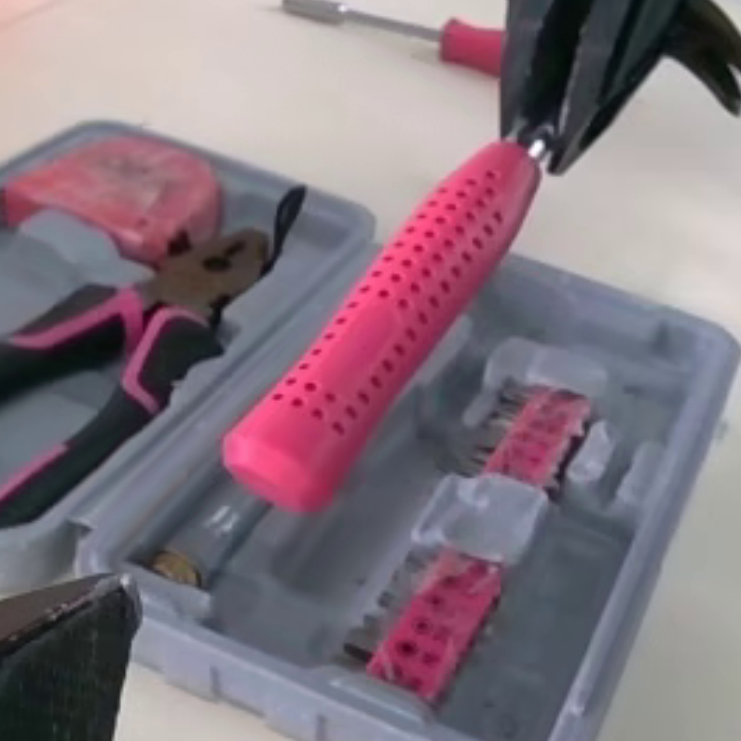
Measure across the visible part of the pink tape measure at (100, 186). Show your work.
Real size ~ 6.3 cm
Endpoints: (35, 167), (220, 221)
Apparent size = sqrt((220 - 35)**2 + (221 - 167)**2) = 193 px
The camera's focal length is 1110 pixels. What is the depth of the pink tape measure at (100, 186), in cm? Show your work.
Distance = focal length * real size / apparent size = 1110 * 6.3 / 193 = 36.2 cm
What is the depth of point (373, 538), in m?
0.275
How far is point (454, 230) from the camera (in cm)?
23.4
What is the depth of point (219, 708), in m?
0.237
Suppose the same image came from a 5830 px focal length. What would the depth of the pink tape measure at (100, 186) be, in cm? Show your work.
Distance = focal length * real size / apparent size = 5830 * 6.3 / 193 = 190.3 cm
